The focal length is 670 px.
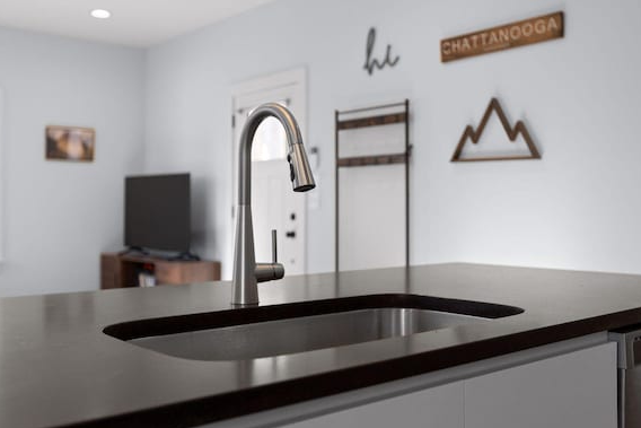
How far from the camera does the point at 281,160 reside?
16.0 ft

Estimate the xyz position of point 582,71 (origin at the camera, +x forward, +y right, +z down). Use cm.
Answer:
(303, 120, -65)

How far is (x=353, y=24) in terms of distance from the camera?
420 centimetres

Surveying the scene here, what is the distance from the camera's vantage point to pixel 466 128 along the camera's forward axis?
3.49 metres

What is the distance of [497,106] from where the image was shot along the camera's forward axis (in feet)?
10.9

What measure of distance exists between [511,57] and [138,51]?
424cm

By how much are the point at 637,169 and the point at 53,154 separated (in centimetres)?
488

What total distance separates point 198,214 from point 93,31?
184 centimetres

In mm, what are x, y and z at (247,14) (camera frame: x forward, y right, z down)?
(5135, -562, -1542)

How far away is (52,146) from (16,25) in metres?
1.06

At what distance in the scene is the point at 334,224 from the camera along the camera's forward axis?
171 inches

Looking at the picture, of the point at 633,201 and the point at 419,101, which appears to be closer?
the point at 633,201

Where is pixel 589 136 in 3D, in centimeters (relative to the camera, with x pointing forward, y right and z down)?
(301, 122, -35)

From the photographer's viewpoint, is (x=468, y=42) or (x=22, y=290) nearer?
(x=468, y=42)

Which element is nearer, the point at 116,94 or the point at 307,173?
the point at 307,173

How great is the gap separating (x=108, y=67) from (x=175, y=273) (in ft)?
7.53

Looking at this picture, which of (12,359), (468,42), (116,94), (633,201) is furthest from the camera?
(116,94)

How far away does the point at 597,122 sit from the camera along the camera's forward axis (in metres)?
2.98

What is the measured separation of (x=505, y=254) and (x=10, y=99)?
4459 millimetres

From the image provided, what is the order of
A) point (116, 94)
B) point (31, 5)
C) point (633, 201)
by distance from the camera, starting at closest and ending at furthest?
point (633, 201)
point (31, 5)
point (116, 94)

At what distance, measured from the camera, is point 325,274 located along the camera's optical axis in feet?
7.08

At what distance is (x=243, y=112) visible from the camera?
5252mm

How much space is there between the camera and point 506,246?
3.34 m
